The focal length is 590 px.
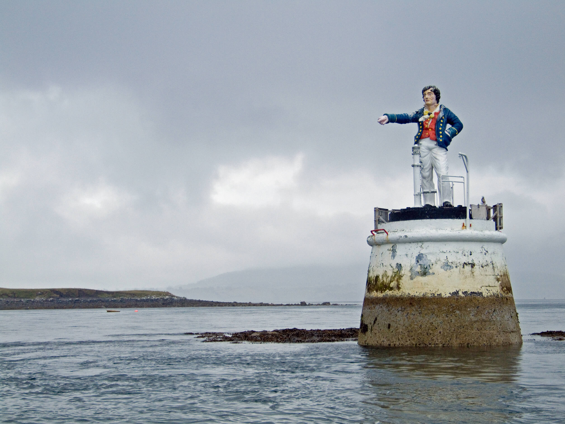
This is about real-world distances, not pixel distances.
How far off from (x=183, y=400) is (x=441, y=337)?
8.22 meters

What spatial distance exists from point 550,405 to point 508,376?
2773 millimetres

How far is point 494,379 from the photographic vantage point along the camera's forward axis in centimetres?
1263

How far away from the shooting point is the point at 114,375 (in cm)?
1554

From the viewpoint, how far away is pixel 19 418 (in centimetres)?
1038

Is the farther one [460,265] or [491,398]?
[460,265]

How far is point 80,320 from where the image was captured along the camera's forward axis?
64.8m

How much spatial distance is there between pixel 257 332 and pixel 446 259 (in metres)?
17.6

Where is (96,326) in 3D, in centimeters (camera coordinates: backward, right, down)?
(-4856, -1523, 938)

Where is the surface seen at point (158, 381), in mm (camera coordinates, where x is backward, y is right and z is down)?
(-14336, -2996, 4084)

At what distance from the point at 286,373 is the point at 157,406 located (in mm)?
4691

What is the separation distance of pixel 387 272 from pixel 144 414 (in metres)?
9.46

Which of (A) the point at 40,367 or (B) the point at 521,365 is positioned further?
(A) the point at 40,367

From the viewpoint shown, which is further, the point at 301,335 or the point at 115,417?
the point at 301,335

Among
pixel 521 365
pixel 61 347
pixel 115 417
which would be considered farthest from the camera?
pixel 61 347

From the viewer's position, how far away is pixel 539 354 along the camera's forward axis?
56.9 feet

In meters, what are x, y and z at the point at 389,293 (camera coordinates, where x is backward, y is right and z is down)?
(-17.69, 3.18, 2.44)

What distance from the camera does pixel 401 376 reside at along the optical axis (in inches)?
519

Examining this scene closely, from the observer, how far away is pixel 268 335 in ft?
96.2

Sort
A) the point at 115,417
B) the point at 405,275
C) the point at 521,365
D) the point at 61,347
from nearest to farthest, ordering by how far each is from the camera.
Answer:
1. the point at 115,417
2. the point at 521,365
3. the point at 405,275
4. the point at 61,347

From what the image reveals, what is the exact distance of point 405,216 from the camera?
17.8m

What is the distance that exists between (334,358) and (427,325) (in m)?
2.92

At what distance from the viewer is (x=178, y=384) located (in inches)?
538
